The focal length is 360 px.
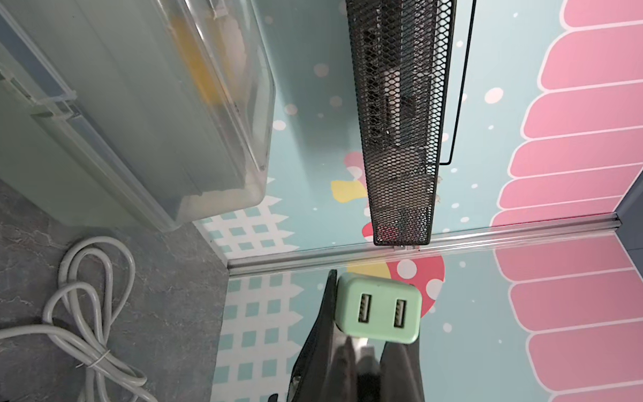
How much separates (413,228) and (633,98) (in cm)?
46.3

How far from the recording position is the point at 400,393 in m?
0.08

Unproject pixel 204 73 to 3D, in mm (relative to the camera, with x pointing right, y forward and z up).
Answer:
(-89, 288, 95)

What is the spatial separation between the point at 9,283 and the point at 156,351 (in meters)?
0.25

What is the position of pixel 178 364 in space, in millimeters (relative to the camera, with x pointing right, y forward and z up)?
(-221, 629, -238)

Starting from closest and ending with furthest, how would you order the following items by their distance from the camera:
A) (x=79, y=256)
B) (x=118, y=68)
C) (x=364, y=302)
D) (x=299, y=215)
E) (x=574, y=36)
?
(x=364, y=302), (x=118, y=68), (x=79, y=256), (x=574, y=36), (x=299, y=215)

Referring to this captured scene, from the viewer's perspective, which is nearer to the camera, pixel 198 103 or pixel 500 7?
pixel 198 103

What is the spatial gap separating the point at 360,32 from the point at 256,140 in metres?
0.15

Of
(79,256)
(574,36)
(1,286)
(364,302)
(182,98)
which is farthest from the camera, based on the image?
(574,36)

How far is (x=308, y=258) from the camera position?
90.4 centimetres

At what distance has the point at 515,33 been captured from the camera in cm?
46.6

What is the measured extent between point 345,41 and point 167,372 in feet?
1.73

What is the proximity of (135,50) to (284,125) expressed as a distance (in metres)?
0.34

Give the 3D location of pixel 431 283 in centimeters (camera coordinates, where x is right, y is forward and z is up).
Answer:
(26.0, 82.7, -17.6)

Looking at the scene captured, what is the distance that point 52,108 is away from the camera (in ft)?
0.87

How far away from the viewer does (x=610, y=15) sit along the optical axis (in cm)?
44.0

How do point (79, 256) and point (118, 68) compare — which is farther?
point (79, 256)

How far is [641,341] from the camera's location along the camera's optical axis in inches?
26.06

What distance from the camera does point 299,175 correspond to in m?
0.69

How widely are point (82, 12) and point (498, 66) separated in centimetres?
50.8

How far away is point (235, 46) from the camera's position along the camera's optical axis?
13.27 inches

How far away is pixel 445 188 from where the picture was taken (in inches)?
28.84

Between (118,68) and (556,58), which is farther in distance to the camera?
(556,58)
